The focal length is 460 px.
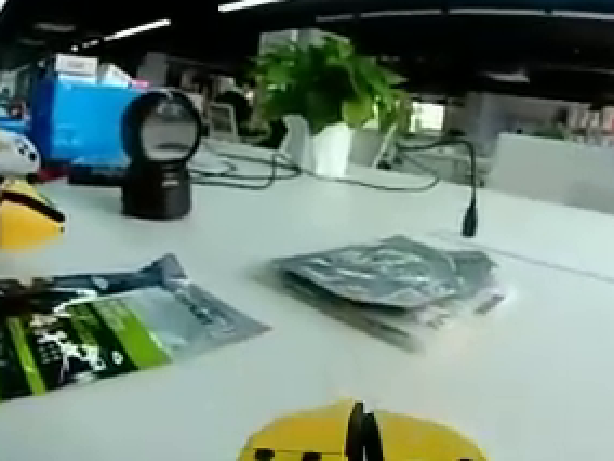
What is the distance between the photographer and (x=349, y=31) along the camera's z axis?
5.363m

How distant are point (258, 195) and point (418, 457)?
615mm

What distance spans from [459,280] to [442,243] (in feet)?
0.583

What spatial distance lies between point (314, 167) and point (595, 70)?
5.036 metres

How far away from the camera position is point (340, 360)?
22.5 centimetres

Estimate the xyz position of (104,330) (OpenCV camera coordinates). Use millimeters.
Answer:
(-105, 52, 217)

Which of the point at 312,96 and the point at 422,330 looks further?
the point at 312,96

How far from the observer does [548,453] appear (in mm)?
145

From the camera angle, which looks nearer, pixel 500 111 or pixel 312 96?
pixel 312 96

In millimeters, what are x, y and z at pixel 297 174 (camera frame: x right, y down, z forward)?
(-21, -119, 974)

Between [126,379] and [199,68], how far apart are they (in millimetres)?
5973

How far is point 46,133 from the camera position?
0.692m

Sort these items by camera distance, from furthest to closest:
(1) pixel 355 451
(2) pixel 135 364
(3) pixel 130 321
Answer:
1. (3) pixel 130 321
2. (2) pixel 135 364
3. (1) pixel 355 451

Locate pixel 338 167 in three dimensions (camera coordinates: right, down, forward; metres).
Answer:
(0.071, -0.142, 1.031)

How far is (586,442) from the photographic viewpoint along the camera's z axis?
0.487 ft

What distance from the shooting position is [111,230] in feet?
1.348

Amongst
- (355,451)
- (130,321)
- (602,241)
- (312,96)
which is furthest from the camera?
(312,96)

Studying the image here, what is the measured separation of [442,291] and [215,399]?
0.596ft

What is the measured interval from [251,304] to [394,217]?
14.71 inches

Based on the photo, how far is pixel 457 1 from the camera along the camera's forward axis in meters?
4.372

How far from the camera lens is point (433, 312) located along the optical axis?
269 millimetres

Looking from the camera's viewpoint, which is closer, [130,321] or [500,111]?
[130,321]

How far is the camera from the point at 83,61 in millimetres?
682
